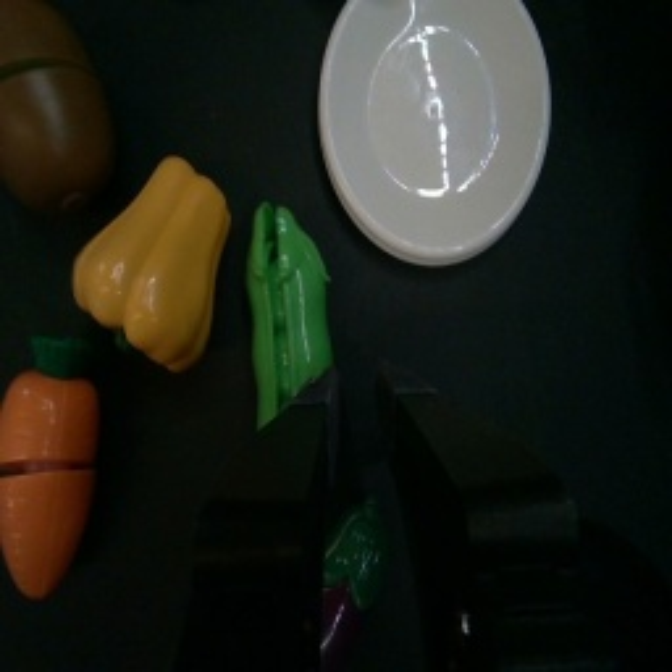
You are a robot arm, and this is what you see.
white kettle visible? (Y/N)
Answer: N.
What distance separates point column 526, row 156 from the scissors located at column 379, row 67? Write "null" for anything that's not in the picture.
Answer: null
For the log: distance between point column 116, row 106 and the white plate located at column 447, row 127? Write "null" for anything that's not in the picture.
Answer: 15.4 cm.
What's the distance between the pea located at column 282, row 311 and point column 158, row 473? Write "null" for anything that's not in the picture.
Answer: 8.3 cm.
What is the depth value of point column 494, row 599?
Answer: 6.8 cm.
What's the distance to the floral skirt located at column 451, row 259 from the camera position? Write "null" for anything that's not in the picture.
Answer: null
Can you tell how far point column 557, row 227 is from the camera?
Answer: 19.4 cm.
